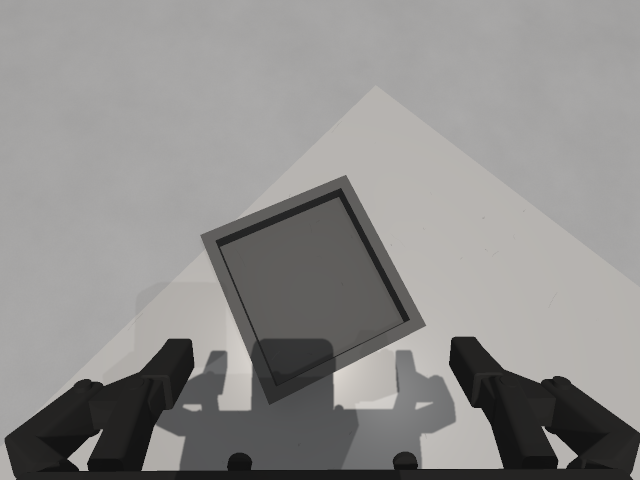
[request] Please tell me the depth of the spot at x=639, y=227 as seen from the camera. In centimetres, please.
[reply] Somewhere near 25.9 centimeters.
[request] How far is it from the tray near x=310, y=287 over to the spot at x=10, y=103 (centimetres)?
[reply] Around 23.6 centimeters.
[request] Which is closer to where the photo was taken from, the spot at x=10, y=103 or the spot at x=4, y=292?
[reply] The spot at x=4, y=292 is the nearer one.
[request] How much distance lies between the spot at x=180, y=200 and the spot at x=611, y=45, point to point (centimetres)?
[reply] Roughly 34.2 centimeters.
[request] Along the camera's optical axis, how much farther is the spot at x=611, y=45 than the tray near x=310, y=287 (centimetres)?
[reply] Approximately 6.9 centimeters.
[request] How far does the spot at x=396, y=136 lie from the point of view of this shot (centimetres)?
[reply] Depth: 26.9 centimeters.
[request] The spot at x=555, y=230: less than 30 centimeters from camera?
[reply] Yes
